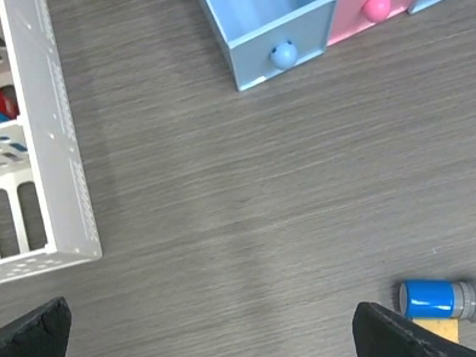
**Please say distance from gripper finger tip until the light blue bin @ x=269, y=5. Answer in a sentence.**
Right now, the light blue bin @ x=269, y=5 is 0.31 m from the gripper tips.

